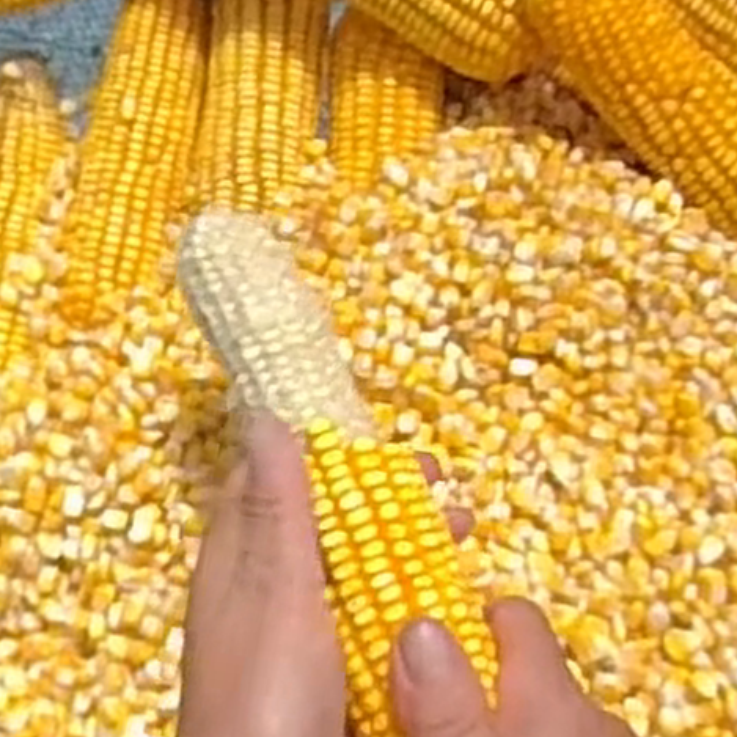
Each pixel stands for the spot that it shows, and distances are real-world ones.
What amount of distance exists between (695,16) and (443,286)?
171 mm

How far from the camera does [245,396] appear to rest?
381mm

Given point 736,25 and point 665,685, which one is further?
point 736,25

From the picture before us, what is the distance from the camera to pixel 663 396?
494 millimetres

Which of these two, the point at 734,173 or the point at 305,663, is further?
the point at 734,173

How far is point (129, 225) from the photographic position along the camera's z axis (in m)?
0.529

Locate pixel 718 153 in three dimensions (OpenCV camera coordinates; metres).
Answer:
(0.144, -0.088, 0.498)

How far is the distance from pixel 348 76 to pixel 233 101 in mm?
54

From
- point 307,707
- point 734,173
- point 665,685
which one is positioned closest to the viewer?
point 307,707

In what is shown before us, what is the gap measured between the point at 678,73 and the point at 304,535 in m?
0.269

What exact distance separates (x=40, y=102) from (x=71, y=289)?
100mm

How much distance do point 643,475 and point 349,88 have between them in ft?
0.706

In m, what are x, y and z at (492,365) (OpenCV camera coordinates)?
(0.049, -0.002, 0.490)

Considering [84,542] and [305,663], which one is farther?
[84,542]

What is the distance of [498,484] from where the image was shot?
1.575 ft

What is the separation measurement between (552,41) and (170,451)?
0.746 feet

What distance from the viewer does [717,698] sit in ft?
1.468

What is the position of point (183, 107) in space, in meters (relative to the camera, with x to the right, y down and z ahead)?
(-0.086, -0.121, 0.559)

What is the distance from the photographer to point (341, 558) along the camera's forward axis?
0.350 metres

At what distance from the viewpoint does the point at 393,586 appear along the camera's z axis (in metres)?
0.347

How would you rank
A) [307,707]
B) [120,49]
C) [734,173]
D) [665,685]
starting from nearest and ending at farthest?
1. [307,707]
2. [665,685]
3. [734,173]
4. [120,49]

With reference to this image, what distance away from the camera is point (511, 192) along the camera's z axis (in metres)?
0.519

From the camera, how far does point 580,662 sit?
459 mm
